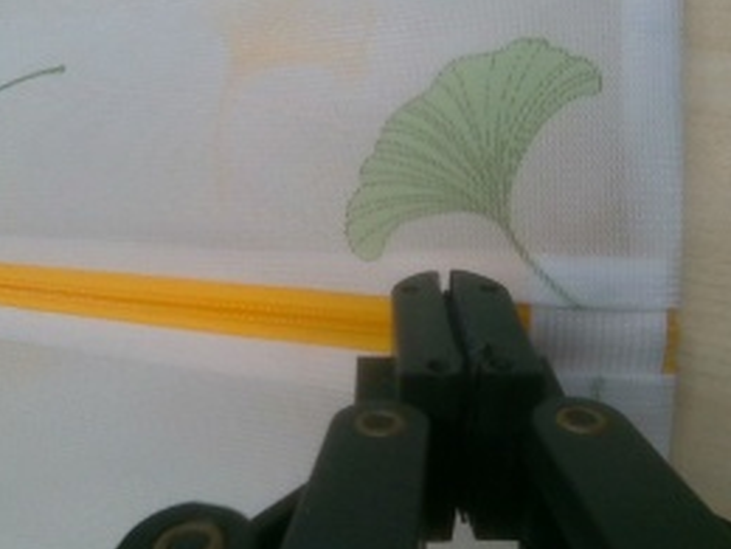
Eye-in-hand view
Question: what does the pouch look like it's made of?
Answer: thin white mesh fabric

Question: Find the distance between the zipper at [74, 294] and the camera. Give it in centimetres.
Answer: Roughly 17.5 centimetres.

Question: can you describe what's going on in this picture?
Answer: a black gripper with its jaws nearly closed is over the right end of a yellow zipper on a white mesh pouch. the pouch has a green fan-shaped leaf printed above the zipper, and it's lying on a pale surface that looks like wood.

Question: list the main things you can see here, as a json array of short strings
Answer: ["white mesh pouch", "yellow zipper", "green ginkgo leaf print", "black gripper", "light wooden surface"]

